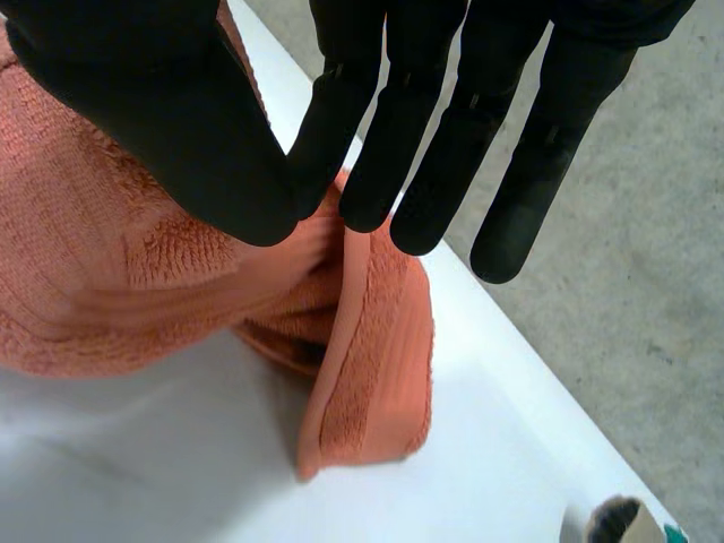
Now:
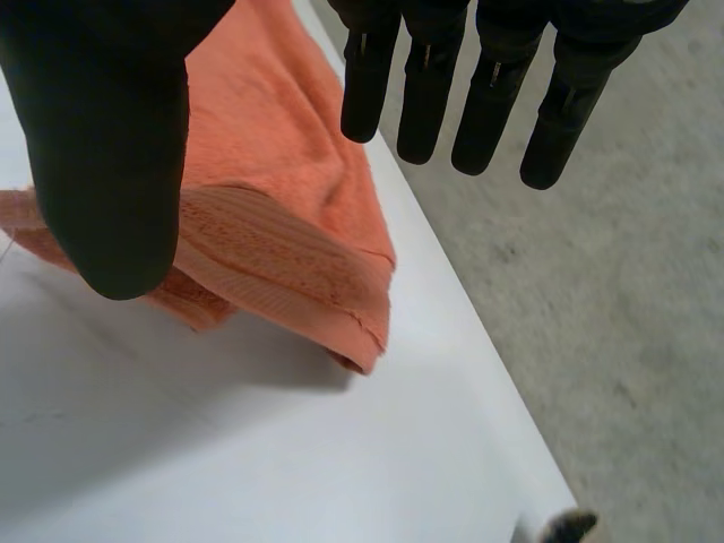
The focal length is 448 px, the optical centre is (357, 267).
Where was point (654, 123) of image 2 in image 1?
[632, 75]
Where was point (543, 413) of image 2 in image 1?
[581, 386]
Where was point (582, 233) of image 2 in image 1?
[582, 201]
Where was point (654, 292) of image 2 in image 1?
[667, 246]
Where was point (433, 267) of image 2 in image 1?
[440, 267]
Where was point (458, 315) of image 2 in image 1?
[474, 309]
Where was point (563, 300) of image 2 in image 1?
[577, 271]
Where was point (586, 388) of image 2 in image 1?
[618, 354]
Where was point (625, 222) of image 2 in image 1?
[623, 181]
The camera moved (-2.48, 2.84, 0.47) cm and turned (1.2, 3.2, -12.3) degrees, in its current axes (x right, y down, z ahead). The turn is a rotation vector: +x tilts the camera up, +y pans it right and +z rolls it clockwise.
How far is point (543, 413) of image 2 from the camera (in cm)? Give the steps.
Same point in image 1: (581, 386)
Lens distortion: small
With the camera's turn undone = (581, 386) rotated by (-1.2, -3.2, 12.3) degrees = (522, 435)
Shift in y = 435 − 413 = 22 px
Pixels from centre = 435 − 267 = 168 px
Depth = (focal length × move down − pixels from centre × move ahead) ÷ shift = (448 × 2.84 − 168 × 0.47) ÷ 22 = (1272.32 − 78.96) ÷ 22 = 1193.36 ÷ 22 = 54.2 cm
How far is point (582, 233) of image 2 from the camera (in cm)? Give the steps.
Same point in image 1: (582, 201)
Lens distortion: small
With the camera's turn undone = (582, 201) rotated by (-1.2, -3.2, 12.3) degrees = (559, 257)
Shift in y = 257 − 233 = 24 px
Pixels from centre = 257 − 267 = -10 px
Depth = (focal length × move down − pixels from centre × move ahead) ÷ shift = (448 × 2.84 − (-10) × 0.47) ÷ 24 = (1272.32 − (-4.7)) ÷ 24 = 1277.02 ÷ 24 = 53.2 cm
